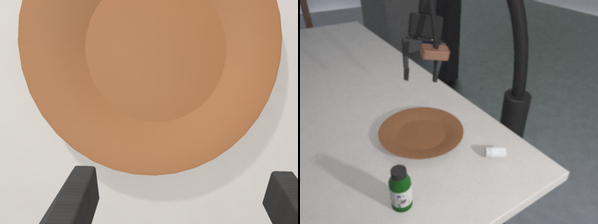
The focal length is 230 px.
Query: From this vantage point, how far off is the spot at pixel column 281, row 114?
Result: Close to 24.5 centimeters.
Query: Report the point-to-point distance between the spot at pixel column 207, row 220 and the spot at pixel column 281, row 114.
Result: Straight line: 14.3 centimeters.
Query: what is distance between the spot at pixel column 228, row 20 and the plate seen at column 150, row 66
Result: The distance is about 8.5 centimeters.
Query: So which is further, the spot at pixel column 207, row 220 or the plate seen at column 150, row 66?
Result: The spot at pixel column 207, row 220.
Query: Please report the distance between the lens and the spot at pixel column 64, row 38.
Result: I'd say 19.1 centimeters.
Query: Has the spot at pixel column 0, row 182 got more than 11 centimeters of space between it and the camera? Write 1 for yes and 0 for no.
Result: 1
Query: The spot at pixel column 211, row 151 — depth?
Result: Depth: 22.4 centimeters.
